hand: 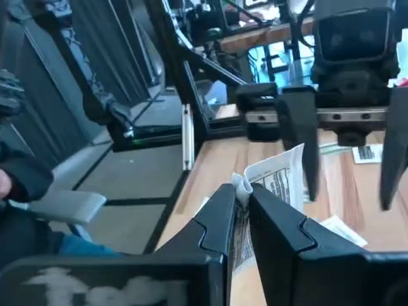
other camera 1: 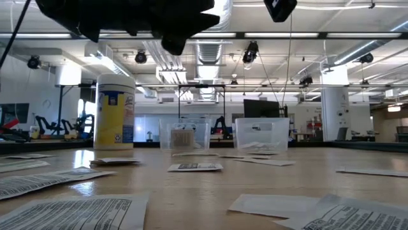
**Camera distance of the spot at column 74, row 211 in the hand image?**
Roughly 70.2 centimeters

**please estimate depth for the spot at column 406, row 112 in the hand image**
Roughly 16.0 centimeters

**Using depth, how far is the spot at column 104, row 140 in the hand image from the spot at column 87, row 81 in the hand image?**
Roughly 274.8 centimeters

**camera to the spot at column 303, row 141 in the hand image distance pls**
Roughly 18.5 centimeters

